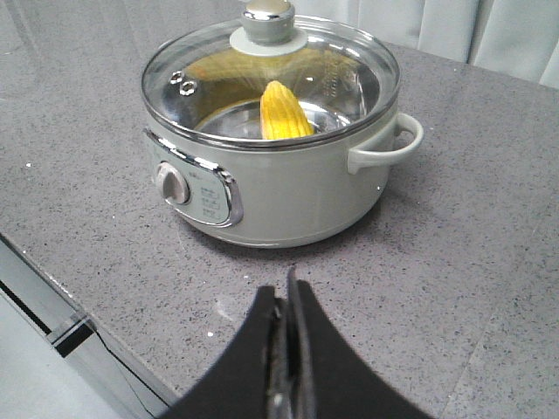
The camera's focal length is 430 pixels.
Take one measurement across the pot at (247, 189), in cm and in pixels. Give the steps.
Real size: about 24.0 cm
Edges: (155, 184), (397, 67)
Size in the image = sqrt((397 - 155)^2 + (184 - 67)^2) = 269 px
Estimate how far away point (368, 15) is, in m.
0.743
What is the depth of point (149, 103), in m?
0.370
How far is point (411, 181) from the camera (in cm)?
49.2
